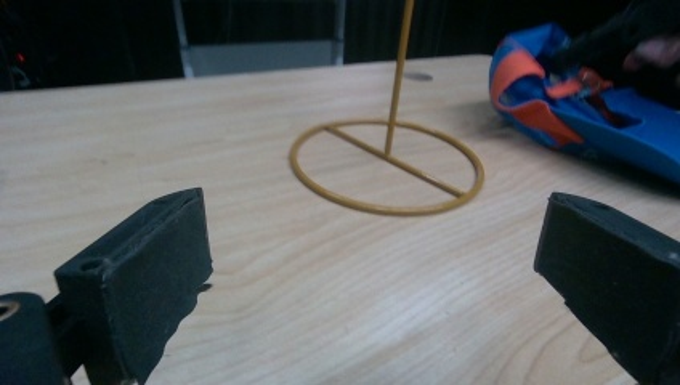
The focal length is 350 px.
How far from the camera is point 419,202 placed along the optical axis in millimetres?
245

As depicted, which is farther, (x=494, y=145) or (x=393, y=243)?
(x=494, y=145)

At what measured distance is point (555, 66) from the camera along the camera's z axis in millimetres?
372

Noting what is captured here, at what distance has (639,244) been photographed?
0.067m

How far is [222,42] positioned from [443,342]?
1.864 meters

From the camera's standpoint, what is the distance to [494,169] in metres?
0.296

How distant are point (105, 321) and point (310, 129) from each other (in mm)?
299

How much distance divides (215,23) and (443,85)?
1.608 meters

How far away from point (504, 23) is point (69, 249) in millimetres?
1579

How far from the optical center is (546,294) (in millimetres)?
182

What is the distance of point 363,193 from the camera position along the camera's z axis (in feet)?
0.826

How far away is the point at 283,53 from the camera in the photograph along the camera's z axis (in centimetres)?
174.8

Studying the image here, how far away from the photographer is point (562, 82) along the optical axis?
1.179 feet

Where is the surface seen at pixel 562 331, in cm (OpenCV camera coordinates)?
(10.5, 6.5, 16.3)

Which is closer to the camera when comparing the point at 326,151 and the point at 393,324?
the point at 393,324

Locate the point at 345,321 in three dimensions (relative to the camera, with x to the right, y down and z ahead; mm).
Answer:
(3, 60, 162)

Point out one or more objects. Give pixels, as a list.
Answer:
- yellow wire stand [385, 166]

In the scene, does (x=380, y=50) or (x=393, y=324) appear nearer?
(x=393, y=324)
